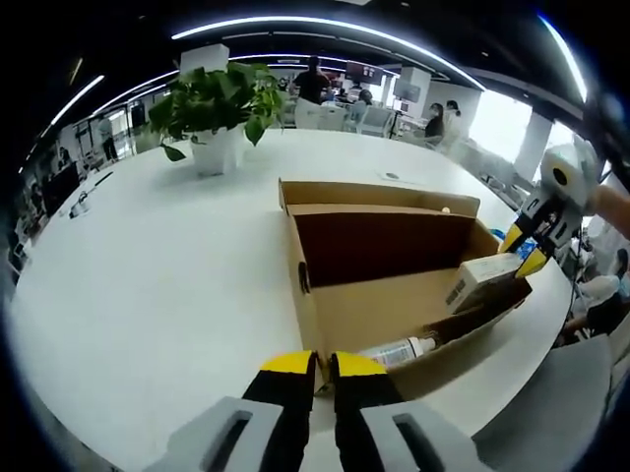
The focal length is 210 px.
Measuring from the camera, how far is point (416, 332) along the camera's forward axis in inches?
8.59

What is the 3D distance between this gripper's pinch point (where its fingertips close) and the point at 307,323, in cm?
2.7

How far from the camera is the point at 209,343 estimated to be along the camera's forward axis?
0.18 m

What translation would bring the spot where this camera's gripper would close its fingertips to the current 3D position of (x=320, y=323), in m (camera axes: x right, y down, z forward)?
(-0.002, 0.022, 0.094)

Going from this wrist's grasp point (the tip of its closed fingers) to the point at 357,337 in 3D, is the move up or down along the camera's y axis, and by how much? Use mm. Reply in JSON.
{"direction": "down", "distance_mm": 36}

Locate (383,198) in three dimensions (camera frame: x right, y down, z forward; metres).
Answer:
(0.115, -0.115, 0.384)

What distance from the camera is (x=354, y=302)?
24.3cm

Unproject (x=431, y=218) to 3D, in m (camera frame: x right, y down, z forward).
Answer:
(0.143, -0.051, 0.249)

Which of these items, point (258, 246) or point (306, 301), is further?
point (258, 246)

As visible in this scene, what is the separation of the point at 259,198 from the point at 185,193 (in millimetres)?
193

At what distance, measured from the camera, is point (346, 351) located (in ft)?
0.65

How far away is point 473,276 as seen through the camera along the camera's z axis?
0.15m

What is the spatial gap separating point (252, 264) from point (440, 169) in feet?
2.83

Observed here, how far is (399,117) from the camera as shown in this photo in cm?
280.7

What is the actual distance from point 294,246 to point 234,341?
121 mm

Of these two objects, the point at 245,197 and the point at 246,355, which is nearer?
the point at 246,355

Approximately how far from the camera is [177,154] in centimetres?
40.0

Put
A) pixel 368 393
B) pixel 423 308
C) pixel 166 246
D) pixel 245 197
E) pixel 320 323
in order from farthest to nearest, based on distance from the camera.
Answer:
pixel 245 197 → pixel 166 246 → pixel 423 308 → pixel 320 323 → pixel 368 393

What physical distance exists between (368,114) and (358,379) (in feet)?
9.18

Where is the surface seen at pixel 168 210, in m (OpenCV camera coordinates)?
(-0.323, -0.095, 0.334)

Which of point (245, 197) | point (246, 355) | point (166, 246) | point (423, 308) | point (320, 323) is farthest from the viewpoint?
point (245, 197)

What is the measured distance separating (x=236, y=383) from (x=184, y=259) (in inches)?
7.66

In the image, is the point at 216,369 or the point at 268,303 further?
the point at 268,303

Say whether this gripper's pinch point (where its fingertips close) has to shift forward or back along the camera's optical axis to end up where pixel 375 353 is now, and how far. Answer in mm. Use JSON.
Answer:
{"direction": "forward", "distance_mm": 47}

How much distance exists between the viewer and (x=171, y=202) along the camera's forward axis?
1.166ft

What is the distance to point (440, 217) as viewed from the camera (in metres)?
0.25

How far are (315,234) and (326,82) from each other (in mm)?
2750
